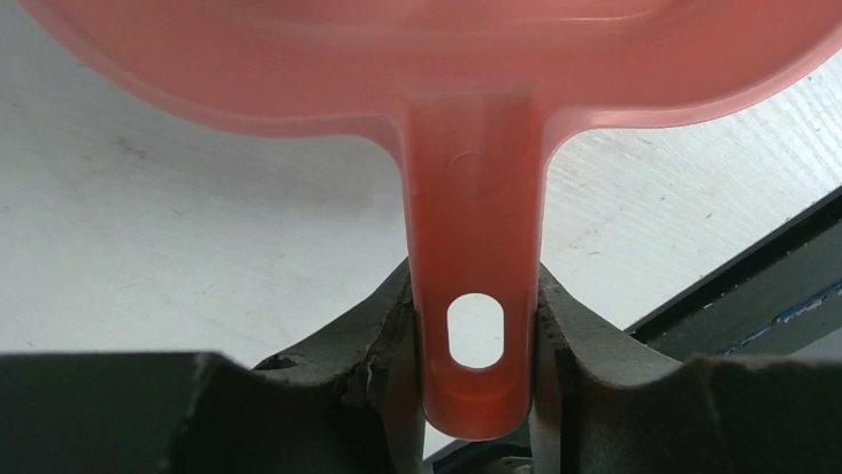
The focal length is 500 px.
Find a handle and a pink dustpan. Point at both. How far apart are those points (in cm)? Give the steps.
Handle: at (474, 148), depth ≈ 9.3 cm
Pink dustpan: at (460, 43), depth ≈ 11.0 cm
Offset across the image ≈ 2.6 cm
Depth offset = 11.0 - 9.3 = 1.7 cm
Straight-line distance = √(offset across the image² + depth offset²) = √(2.6² + 1.7²) = 3.1 cm
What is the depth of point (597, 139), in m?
0.160
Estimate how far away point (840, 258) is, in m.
0.261
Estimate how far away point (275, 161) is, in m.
0.141
